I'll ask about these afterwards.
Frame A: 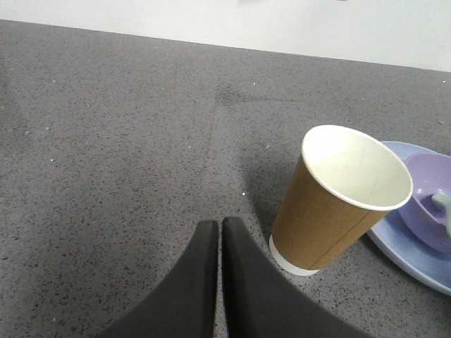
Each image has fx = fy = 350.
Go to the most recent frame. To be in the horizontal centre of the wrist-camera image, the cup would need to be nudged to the left.
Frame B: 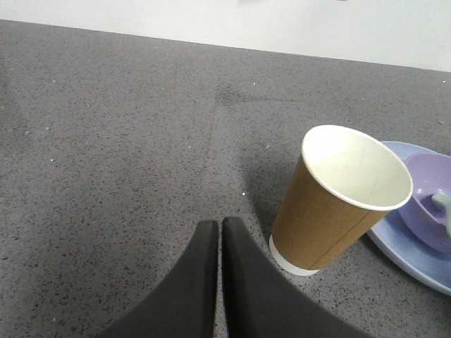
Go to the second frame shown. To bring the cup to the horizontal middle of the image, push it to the left.
